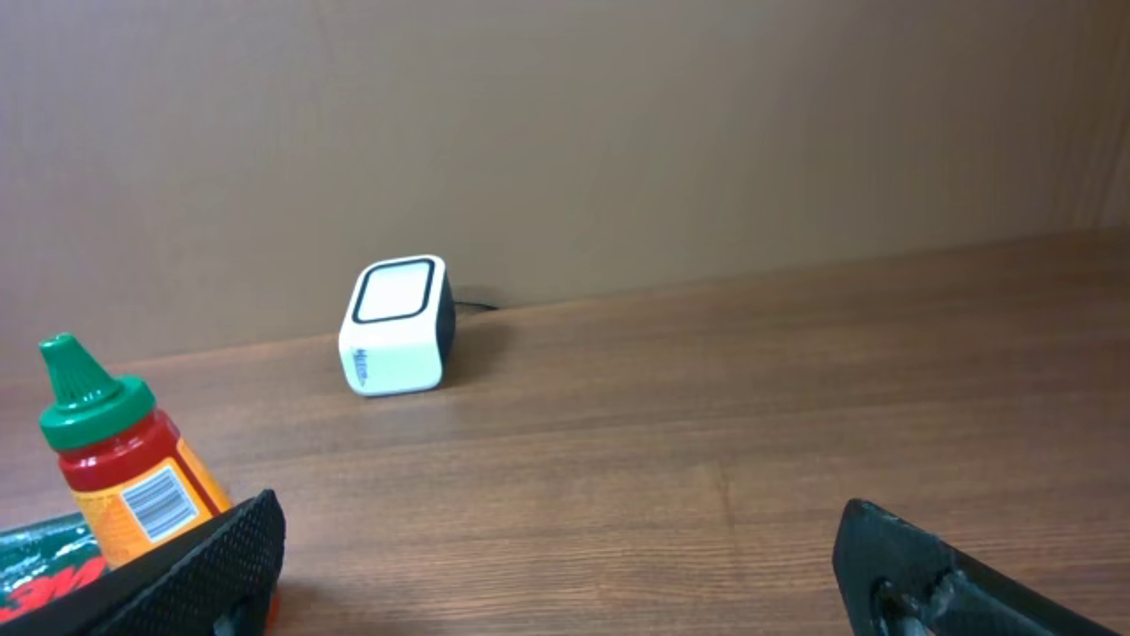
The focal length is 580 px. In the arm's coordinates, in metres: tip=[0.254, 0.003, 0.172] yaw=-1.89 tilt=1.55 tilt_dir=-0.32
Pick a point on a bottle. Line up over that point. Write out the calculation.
Bottle: pixel (147, 493)
Going straight down, the gripper lands: below the image
Offset right in the image: about -0.197 m
Offset up in the image: about 0.121 m
Image right, in the arm's axes = (cos(yaw), sin(yaw)) = (cos(-1.89), sin(-1.89)) = (-0.314, -0.949)
Image up, in the arm's axes = (-sin(yaw), cos(yaw)) = (0.949, -0.314)
Move = offset right * image right + offset up * image up = -0.197 * (-0.314, -0.949) + 0.121 * (0.949, -0.314) = (0.177, 0.149) m
Target = tip + move = (0.254, 0.003) + (0.177, 0.149) = (0.431, 0.152) m
Length of the move = sqrt(0.177^2 + 0.149^2) = 0.231 m
Lined up already (within 0.02 m)? 0.231 >= 0.02, so no
